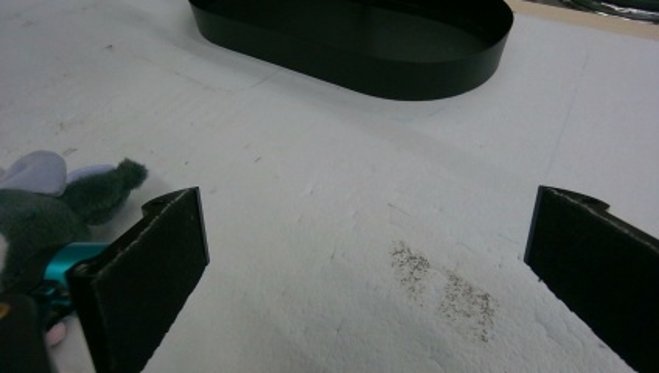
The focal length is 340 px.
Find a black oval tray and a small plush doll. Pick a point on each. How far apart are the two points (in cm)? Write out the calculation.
Black oval tray: at (401, 50), depth ≈ 27.9 cm
Small plush doll: at (56, 202), depth ≈ 14.1 cm
Gap across the image ≈ 21.1 cm
Depth gap = 27.9 - 14.1 = 13.8 cm
Total distance = √(gap across the image² + depth gap²) = √(21.1² + 13.8²) = 25.2 cm
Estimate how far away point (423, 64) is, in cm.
21.5
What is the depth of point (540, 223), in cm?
8.4
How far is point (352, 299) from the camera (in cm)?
14.7
